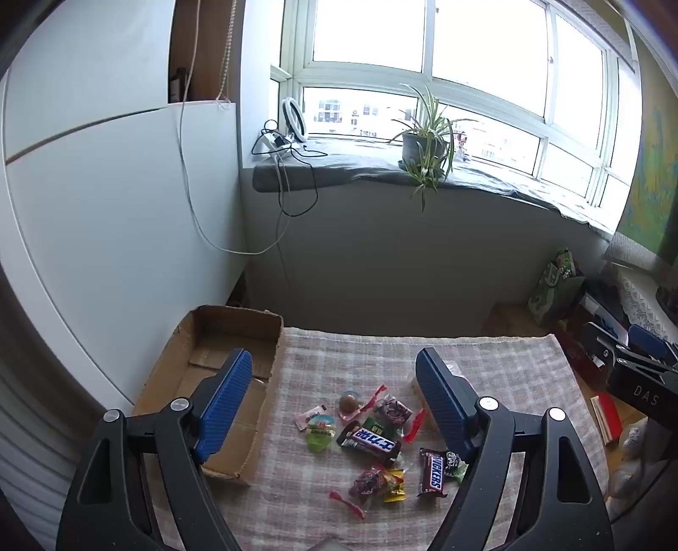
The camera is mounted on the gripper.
What's the camera depth reading for the point at (325, 367)? I need it in millimetres. Roughly is fine. Number only.
398
distance the point at (293, 442) and the empty cardboard box seen at (182, 380)
I need it in millimetres. Roughly is fine. Number only.
202
When you look at this photo, can you tell me which of the two, the snacks seen at (373, 445) or the empty cardboard box seen at (182, 380), is positioned farther away from the camera that took it?
empty cardboard box
Please compute the straight-line distance between the point at (325, 367) and the snacks seen at (373, 445). I need it in millimetres. Roughly is fine. Number only.
152
Which has the larger depth value, the point at (370, 382) or the point at (293, 442)?
point at (370, 382)
